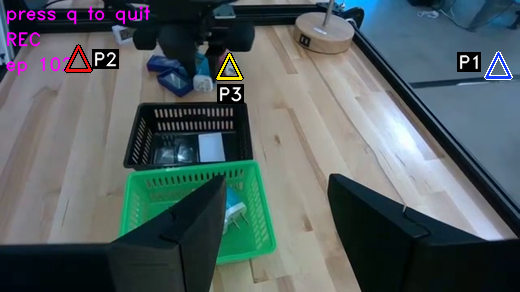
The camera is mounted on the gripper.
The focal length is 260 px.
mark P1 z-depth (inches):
90.6
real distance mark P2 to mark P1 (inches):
121.5
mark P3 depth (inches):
20.0
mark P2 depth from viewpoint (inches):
20.4
